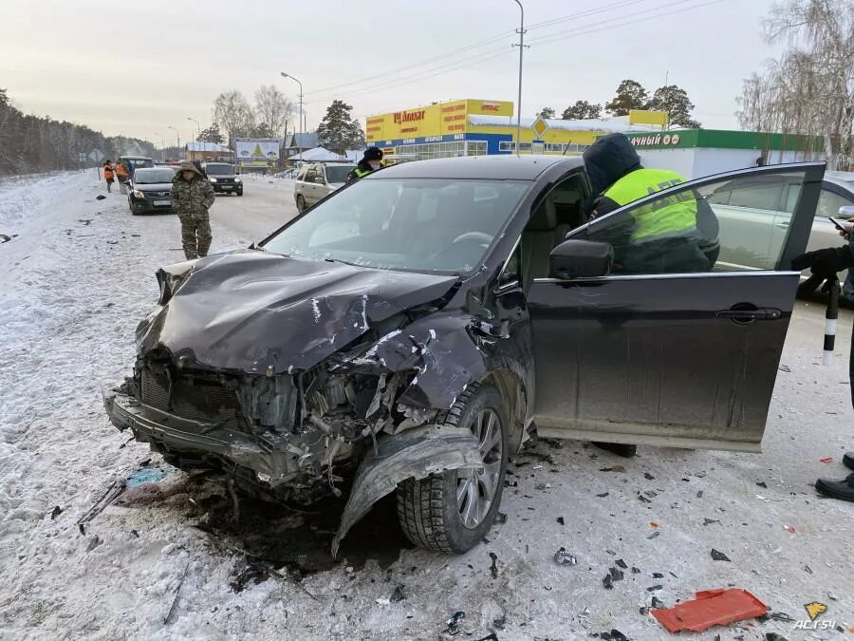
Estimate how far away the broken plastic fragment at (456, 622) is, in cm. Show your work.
Opposite edges: (461, 611), (450, 634)
Actual size: about 10.6 cm
Apparent size = sqrt((461 - 450)^2 + (634 - 611)^2) = 25 px
Focal length: about 580 px
Distance = focal length * actual size / apparent size = 580 * 10.6 / 25 = 245.9 cm
